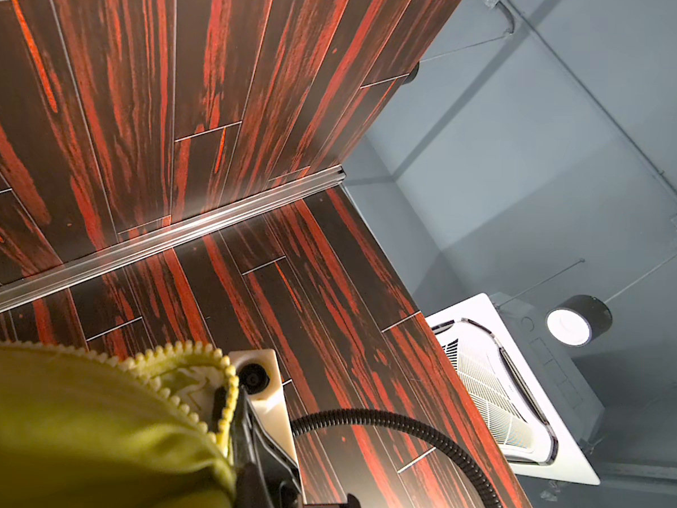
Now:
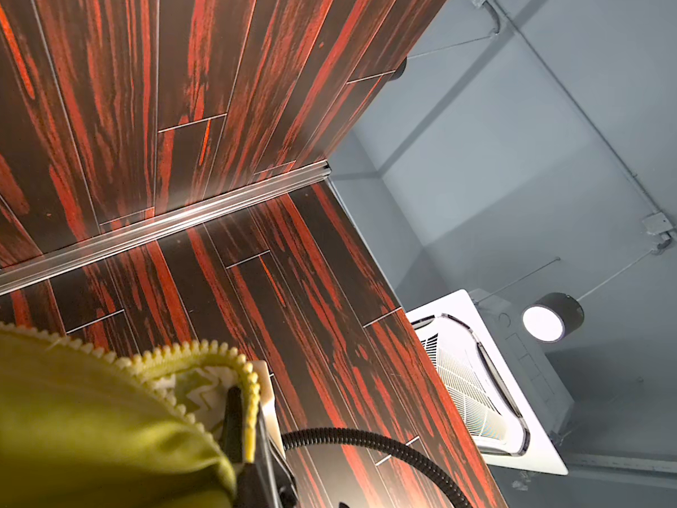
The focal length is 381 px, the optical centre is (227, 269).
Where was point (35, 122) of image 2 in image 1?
[57, 135]
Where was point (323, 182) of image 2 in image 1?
[337, 187]
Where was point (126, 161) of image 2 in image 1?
[143, 171]
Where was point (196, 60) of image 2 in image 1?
[212, 70]
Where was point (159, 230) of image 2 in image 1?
[176, 238]
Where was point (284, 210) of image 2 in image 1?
[299, 216]
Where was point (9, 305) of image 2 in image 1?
[31, 314]
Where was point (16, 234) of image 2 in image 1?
[38, 244]
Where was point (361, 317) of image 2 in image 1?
[379, 321]
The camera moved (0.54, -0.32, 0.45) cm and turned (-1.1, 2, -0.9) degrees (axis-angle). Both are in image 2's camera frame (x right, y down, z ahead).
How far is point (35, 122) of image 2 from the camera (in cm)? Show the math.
Match in image 1: (57, 135)
Lens distortion: small, but non-square pixels can throw off triangulation
Depth ≈ 42.9 cm
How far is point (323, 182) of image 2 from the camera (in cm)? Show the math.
Match in image 1: (337, 187)
Lens distortion: small
Without the rotation = (337, 187) rotated by (1.1, -2, 0.9) degrees = (324, 182)
Shift in x = 324 − 323 = 1 px, too small to triangulate
Depth ≈ 94.3 cm
